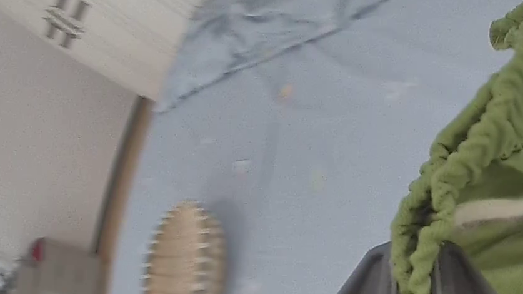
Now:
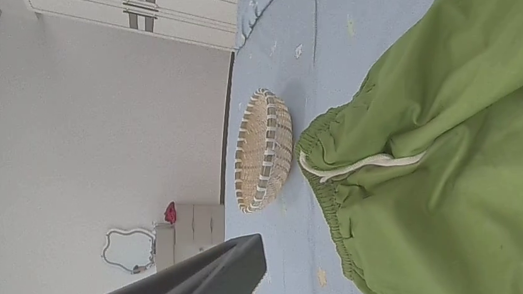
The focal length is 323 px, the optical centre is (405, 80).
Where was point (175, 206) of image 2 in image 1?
[44, 243]
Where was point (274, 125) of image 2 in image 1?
[209, 255]
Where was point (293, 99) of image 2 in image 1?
[228, 219]
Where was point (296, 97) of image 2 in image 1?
[232, 219]
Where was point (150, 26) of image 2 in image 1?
[67, 43]
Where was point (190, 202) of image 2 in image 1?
[60, 243]
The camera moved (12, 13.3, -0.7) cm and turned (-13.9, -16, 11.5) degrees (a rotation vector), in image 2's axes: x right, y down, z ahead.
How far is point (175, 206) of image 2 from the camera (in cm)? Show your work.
In image 1: (44, 243)
Lens distortion: too large to triangulate
Estimated depth ≈ 261.1 cm
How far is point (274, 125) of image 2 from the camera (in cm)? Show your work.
In image 1: (209, 255)
Lens distortion: too large to triangulate
Estimated depth ≈ 60.5 cm
